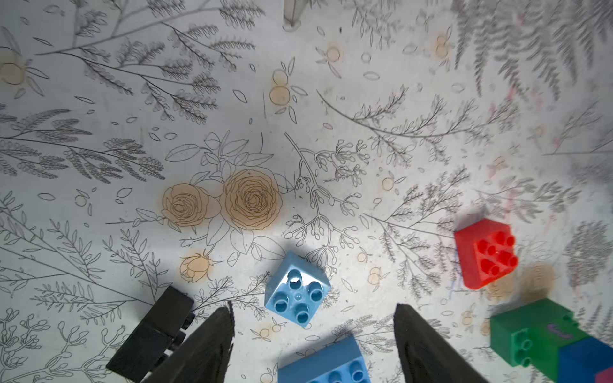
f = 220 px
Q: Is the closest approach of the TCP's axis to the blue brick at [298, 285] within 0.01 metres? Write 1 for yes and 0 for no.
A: 0
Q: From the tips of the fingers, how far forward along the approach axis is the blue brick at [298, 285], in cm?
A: Approximately 3.3 centimetres.
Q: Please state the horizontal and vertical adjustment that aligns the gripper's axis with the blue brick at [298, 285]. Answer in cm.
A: Left by 0.7 centimetres, then down by 2.1 centimetres.
